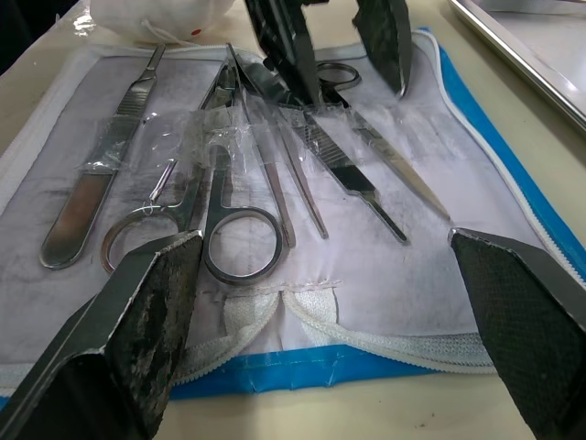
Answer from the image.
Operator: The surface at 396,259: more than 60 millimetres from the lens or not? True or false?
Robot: True.
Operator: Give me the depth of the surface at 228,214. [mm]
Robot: 101 millimetres.
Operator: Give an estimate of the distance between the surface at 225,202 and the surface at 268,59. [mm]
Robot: 78 millimetres.
